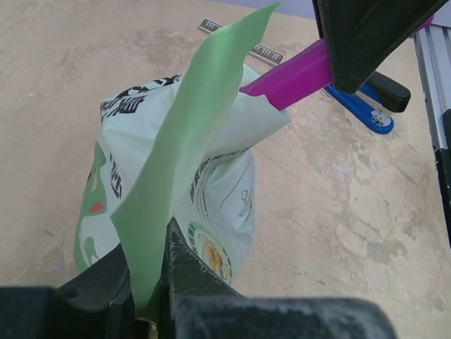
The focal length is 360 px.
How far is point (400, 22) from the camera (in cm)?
17.1
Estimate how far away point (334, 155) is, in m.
0.471
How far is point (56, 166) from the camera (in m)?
0.442
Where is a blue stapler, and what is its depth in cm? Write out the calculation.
Pixel: (379, 100)
Endpoints: (354, 114), (381, 74)
Size in the image = sqrt((381 - 354)^2 + (114 - 74)^2) = 48 px
Real size ≈ 6.2 cm
Depth = focal length * real size / size in the image = 360 * 6.2 / 48 = 46.5 cm
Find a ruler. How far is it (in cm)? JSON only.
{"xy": [269, 54], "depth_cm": 56.0}
